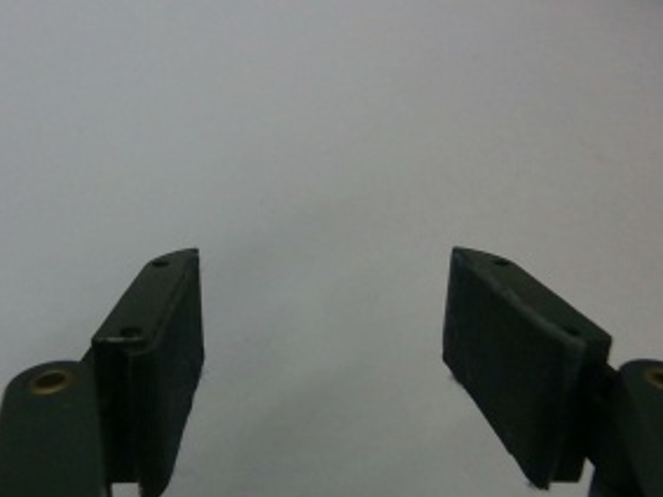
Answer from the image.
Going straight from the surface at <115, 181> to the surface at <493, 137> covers six inches.
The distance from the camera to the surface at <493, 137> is nine inches.
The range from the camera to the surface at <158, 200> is seven inches.
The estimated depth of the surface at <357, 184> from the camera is eight inches.
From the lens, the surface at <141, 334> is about three inches away.
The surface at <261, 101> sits nine inches from the camera.
